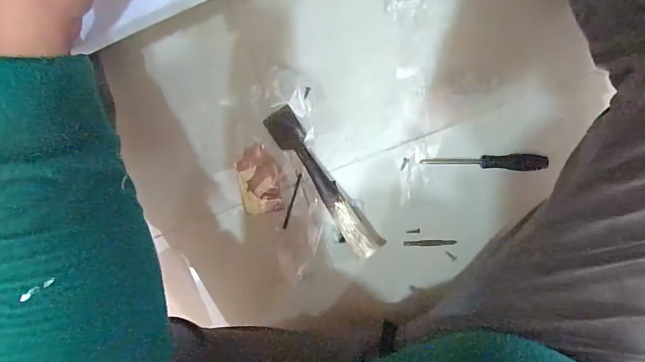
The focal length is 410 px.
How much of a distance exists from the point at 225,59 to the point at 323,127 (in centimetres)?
14.2

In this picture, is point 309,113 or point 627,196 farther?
point 309,113

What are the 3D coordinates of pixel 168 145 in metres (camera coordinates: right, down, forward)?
(-0.202, -0.047, 0.535)

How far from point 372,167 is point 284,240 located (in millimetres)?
144

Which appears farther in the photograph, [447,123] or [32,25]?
[447,123]

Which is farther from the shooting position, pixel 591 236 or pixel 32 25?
pixel 591 236

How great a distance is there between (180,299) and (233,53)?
33.2 cm

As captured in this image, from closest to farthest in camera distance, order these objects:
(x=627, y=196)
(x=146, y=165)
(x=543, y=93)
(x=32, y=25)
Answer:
(x=32, y=25), (x=627, y=196), (x=543, y=93), (x=146, y=165)

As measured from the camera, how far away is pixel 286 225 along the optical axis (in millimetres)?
519

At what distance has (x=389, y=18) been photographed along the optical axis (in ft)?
1.55

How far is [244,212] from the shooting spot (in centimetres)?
52.0

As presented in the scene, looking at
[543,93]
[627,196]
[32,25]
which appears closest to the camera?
[32,25]

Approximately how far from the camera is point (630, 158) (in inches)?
12.17

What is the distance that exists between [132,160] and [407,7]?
1.223 ft

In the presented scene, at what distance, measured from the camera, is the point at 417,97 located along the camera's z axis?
48.9cm

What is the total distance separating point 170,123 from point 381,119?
0.27m

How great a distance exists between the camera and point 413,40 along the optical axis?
0.48 m

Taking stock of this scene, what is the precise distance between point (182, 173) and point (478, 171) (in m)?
0.38

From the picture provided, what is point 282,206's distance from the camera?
1.699 feet

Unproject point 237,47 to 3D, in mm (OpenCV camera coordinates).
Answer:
(-101, -160, 487)

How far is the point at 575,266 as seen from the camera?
327 millimetres

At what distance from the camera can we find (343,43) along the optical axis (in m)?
0.48

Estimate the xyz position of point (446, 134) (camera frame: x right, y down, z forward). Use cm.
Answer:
(14.8, -5.6, 48.9)
